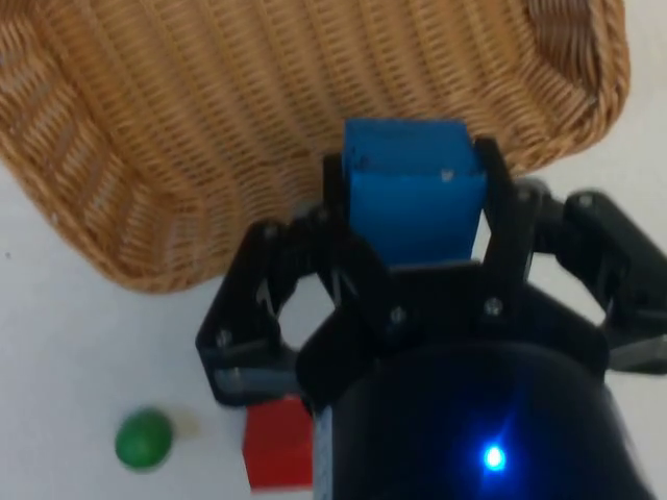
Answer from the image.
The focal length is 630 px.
Tell me how far into the scene the spot at pixel (173, 193) sits, measured from the camera.

0.381 m.

Quick one: depth of the brown woven basket seen at (116, 228)?

0.359 m.

Find the distance between the spot at pixel (238, 23) and the camera.

0.328 m.

What's the z-distance of the spot at pixel (142, 444) from the camera?

0.471 m.

How much further from the lens than the spot at pixel (431, 104) is the spot at pixel (16, 351)?

0.114 m.

